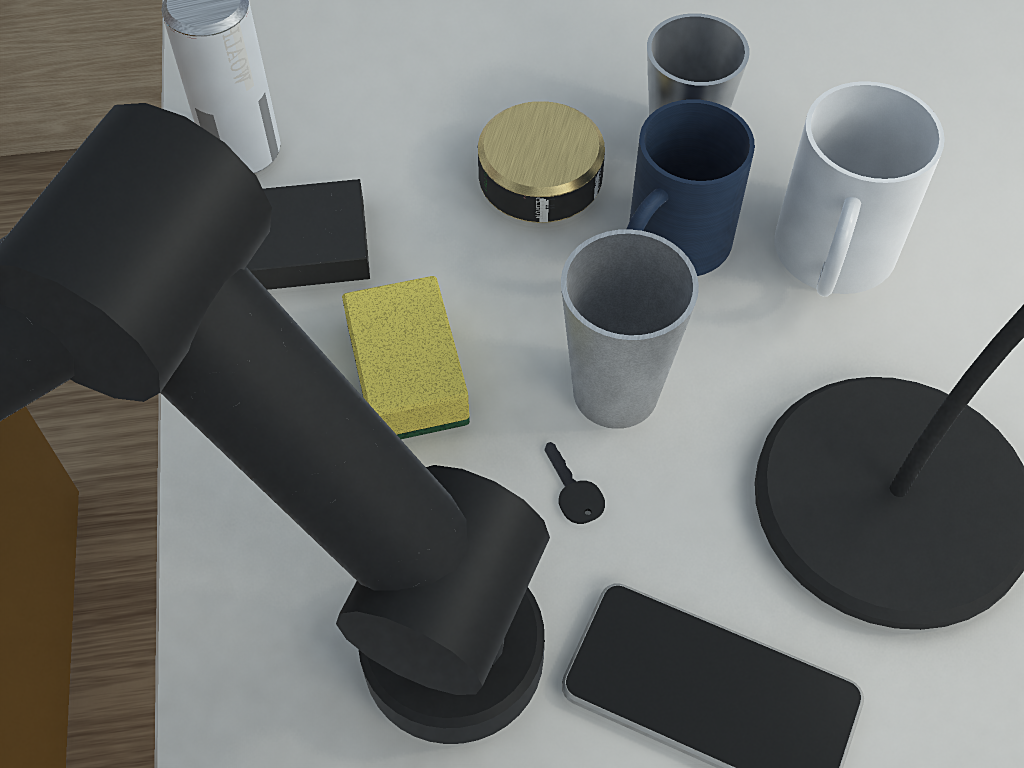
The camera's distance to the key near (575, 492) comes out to 74.3 cm.
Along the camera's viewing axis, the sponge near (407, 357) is 75.6 cm out.
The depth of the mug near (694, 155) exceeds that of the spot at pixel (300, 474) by 31.6 cm.
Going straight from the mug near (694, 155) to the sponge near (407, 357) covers 23.6 cm.
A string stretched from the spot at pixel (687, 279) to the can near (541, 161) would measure 18.2 cm.
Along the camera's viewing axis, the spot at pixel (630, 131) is 89.9 cm out.
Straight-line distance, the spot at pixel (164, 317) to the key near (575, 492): 35.3 cm.
